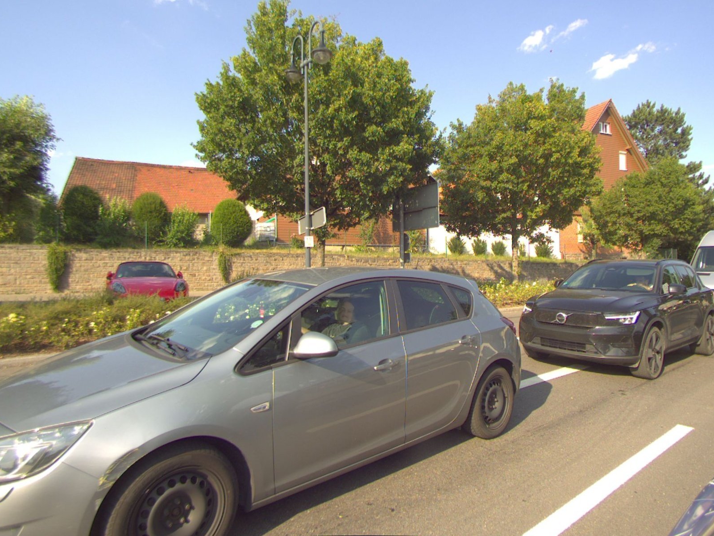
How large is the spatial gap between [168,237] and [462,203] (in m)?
14.0

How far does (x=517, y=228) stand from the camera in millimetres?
19000

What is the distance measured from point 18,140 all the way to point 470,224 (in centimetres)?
1971

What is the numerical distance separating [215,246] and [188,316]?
20201mm

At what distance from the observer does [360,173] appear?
39.1ft

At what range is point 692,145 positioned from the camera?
123 feet

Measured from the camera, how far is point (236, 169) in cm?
1265

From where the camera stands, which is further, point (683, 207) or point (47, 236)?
point (683, 207)

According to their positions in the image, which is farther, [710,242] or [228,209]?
[228,209]

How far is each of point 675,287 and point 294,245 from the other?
2114 cm

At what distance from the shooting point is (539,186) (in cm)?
1772

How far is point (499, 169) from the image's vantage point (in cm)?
1763

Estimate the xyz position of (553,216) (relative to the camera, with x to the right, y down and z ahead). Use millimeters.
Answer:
(8962, -2274, 20022)

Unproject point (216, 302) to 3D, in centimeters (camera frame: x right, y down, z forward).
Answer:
(-117, 28, 371)

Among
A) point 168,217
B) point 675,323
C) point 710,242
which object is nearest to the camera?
point 675,323

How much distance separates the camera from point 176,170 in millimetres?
42614

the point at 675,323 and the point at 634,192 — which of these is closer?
the point at 675,323

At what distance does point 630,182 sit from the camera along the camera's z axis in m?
23.2

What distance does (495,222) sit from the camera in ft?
60.1

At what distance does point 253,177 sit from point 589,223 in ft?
94.5

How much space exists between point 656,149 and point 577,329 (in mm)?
42497

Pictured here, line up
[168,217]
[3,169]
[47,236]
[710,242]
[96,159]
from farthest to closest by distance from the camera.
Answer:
1. [96,159]
2. [168,217]
3. [47,236]
4. [3,169]
5. [710,242]

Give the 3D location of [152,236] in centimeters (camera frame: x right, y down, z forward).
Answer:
(-984, -145, 2155)
